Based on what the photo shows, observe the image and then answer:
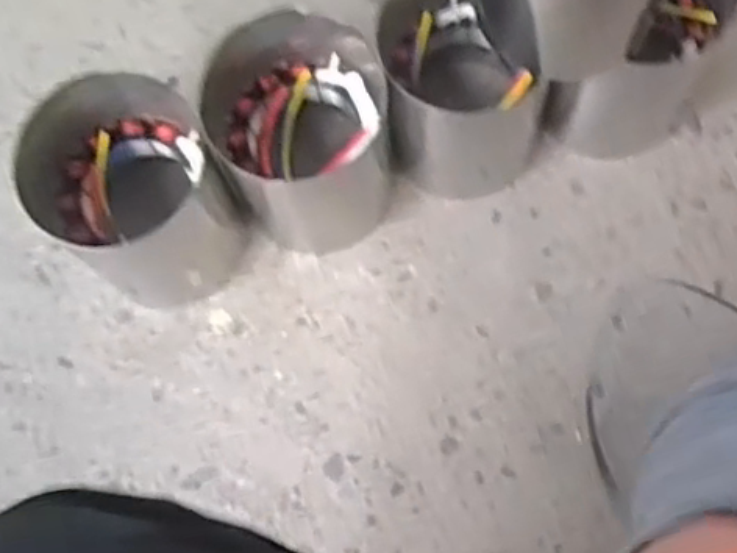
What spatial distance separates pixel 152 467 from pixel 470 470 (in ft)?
0.773

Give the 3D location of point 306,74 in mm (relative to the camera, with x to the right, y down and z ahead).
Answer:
(-43, -144, 711)

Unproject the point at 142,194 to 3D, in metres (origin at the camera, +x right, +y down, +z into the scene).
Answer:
(-0.171, -0.062, 0.764)

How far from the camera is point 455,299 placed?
0.760 metres

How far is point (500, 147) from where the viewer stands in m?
0.744

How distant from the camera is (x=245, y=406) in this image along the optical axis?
74.7cm

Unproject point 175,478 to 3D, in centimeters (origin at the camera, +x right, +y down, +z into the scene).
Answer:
(-14.1, 14.9, 73.4)

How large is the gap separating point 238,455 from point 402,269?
0.613 feet

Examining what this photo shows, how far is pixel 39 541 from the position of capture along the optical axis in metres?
0.267

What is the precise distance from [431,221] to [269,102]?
0.155 meters

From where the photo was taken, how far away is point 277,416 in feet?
2.441

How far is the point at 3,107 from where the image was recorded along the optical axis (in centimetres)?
81.7

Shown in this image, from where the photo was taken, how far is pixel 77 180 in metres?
0.704

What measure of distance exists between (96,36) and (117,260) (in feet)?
0.712

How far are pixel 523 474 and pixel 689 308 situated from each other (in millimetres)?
179

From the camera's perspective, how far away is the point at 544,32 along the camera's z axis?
0.614 metres

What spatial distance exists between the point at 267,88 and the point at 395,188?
13.0 centimetres

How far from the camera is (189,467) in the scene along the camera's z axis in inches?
28.98
